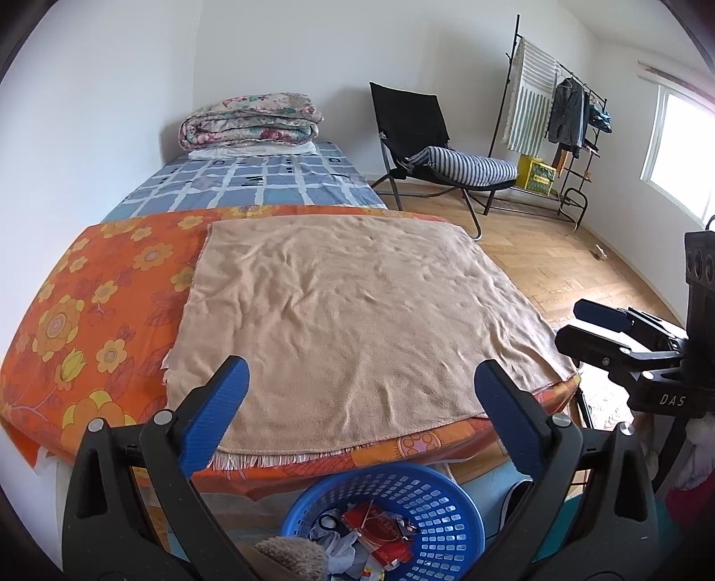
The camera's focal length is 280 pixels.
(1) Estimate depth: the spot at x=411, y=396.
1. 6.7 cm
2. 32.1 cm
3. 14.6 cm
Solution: 2. 32.1 cm
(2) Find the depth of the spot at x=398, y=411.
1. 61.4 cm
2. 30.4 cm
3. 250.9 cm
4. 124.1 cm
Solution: 2. 30.4 cm
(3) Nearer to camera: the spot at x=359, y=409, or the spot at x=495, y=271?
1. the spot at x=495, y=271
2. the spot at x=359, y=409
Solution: 2. the spot at x=359, y=409
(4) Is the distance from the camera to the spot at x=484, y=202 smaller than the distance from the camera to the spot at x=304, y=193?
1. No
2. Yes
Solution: 1. No
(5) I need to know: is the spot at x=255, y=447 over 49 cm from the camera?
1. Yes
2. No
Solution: 2. No
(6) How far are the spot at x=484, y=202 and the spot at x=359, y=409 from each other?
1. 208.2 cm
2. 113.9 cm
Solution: 1. 208.2 cm
